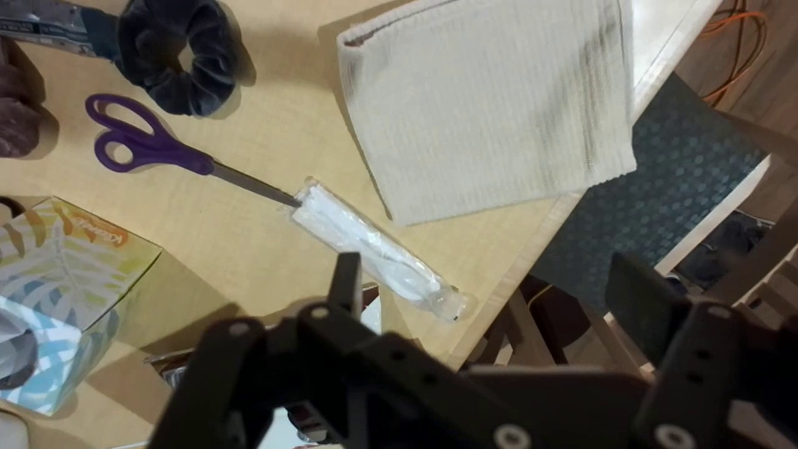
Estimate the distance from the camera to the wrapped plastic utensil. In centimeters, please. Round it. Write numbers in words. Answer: Forty-five centimetres.
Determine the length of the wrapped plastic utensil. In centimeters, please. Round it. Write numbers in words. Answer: Twenty-one centimetres.
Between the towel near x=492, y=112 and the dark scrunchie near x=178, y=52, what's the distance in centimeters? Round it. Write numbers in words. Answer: Twenty-seven centimetres.
